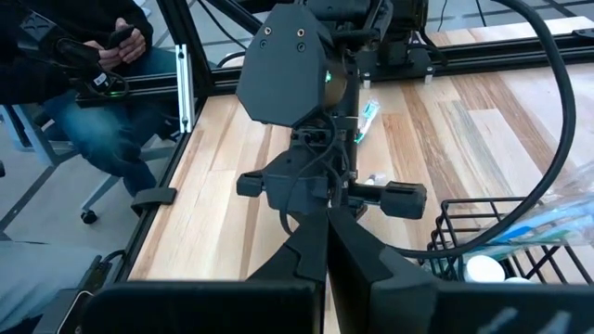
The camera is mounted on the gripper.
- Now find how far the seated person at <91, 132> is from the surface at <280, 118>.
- About 34.6 in apart.
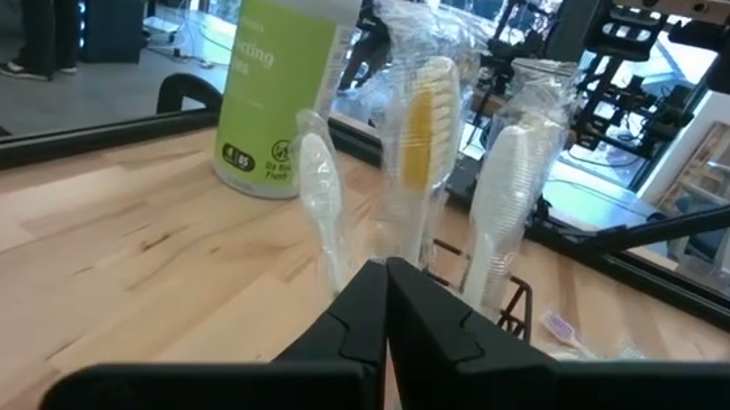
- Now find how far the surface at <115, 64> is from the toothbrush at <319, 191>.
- About 151.0 in apart.
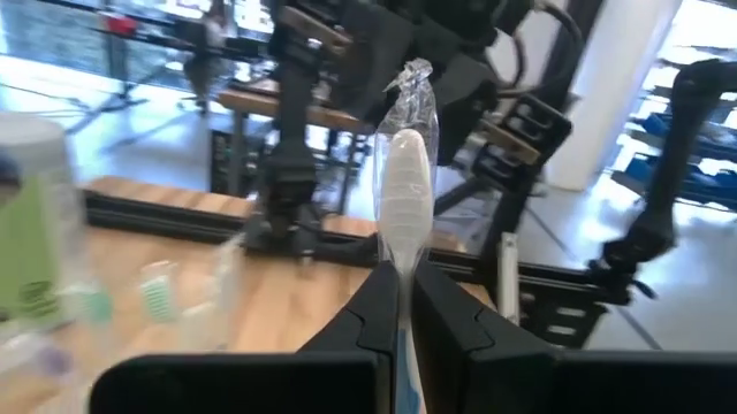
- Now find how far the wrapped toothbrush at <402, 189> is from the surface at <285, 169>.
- About 18.4 in apart.
